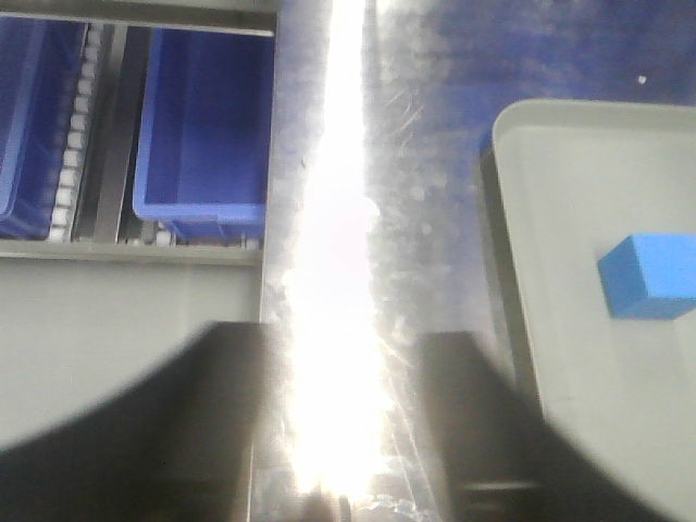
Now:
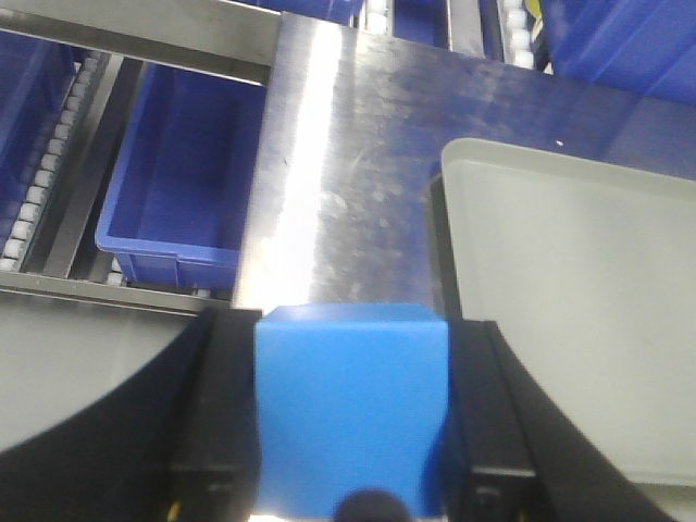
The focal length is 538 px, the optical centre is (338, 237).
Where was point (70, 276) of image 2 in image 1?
[120, 238]
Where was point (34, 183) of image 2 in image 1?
[67, 147]
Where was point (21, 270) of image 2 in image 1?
[72, 237]
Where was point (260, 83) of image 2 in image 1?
[273, 33]
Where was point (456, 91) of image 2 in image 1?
[506, 27]
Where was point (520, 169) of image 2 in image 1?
[593, 127]
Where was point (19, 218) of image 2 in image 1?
[60, 185]
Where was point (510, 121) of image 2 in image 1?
[577, 58]
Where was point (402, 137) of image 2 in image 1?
[443, 104]
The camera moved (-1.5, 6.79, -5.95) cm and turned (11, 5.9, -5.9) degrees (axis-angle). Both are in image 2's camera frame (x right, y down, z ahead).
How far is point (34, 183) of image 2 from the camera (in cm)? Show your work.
Same point in image 1: (67, 147)
Lens distortion: small
Without the rotation = (67, 147) rotated by (-11, -5.9, 5.9) degrees = (6, 218)
Parallax in y = 218 - 183 = 35 px
Pixels from centre = 218 - 237 = -19 px
Depth = (focal length * move down - pixels from centre * move ahead) / parallax = (538 * 6.79 - (-19) * (-5.95)) / 35 = (3653.02 - 113.05) / 35 = 3539.97 / 35 = 101.1 cm
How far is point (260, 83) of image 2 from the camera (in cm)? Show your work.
Same point in image 1: (273, 33)
Lens distortion: small
Without the rotation = (273, 33) rotated by (-11, -5.9, 5.9) degrees = (236, 134)
Parallax in y = 134 - 83 = 51 px
Pixels from centre = 134 - 237 = -103 px
Depth = (focal length * move down - pixels from centre * move ahead) / parallax = (538 * 6.79 - (-103) * (-5.95)) / 51 = (3653.02 - 612.85) / 51 = 3040.17 / 51 = 59.6 cm
